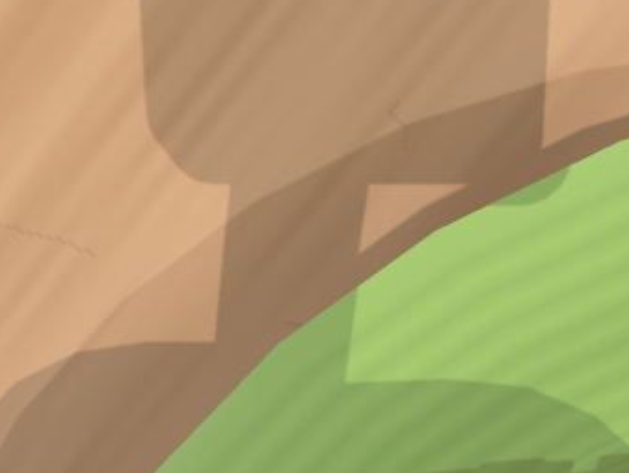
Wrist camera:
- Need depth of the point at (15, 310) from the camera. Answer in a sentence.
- Along the camera's viewing axis, the point at (15, 310) is 4.4 in out.
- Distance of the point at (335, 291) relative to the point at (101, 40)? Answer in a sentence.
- The segment joining the point at (101, 40) and the point at (335, 291) has a length of 1.5 in.
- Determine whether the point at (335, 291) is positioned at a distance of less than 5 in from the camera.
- Yes.
